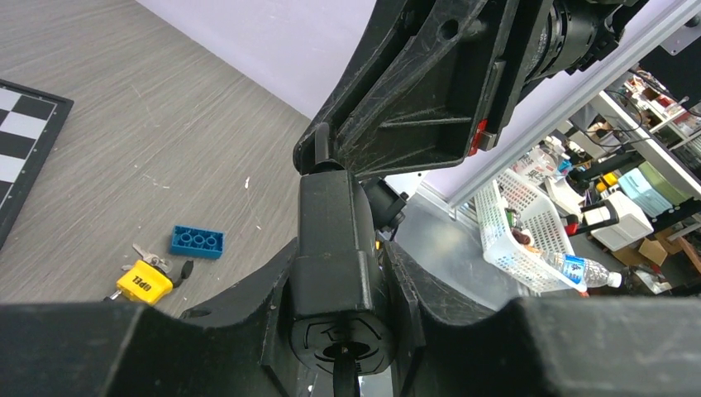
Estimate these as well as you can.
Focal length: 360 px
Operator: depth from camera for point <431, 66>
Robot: 0.142 m
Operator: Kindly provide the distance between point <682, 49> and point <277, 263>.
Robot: 0.978 m
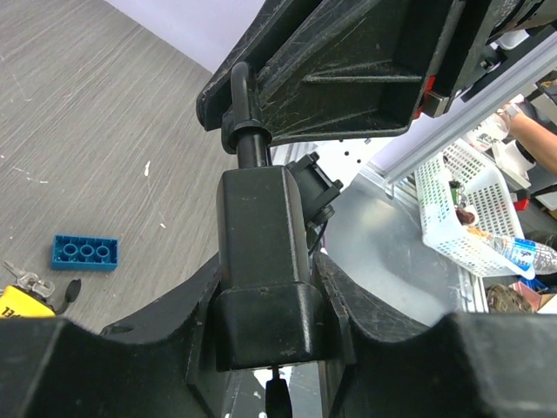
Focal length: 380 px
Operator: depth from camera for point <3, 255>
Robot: 0.376 m
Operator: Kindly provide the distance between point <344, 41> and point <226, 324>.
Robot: 0.104 m
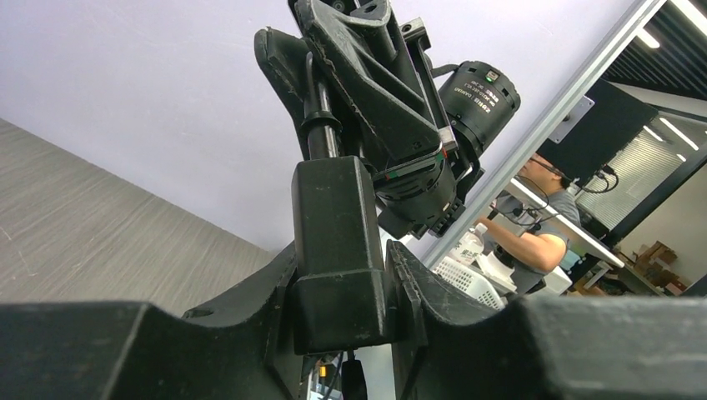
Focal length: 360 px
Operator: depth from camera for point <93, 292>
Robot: 0.486 m
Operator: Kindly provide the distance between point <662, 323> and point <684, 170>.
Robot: 5.317 m
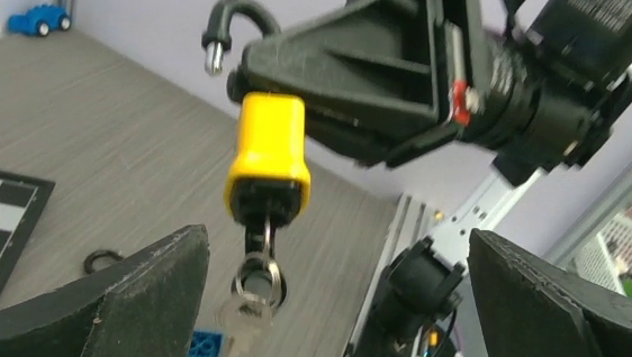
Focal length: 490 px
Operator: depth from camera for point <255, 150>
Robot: 0.168 m
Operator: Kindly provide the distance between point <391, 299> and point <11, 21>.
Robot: 0.771 m
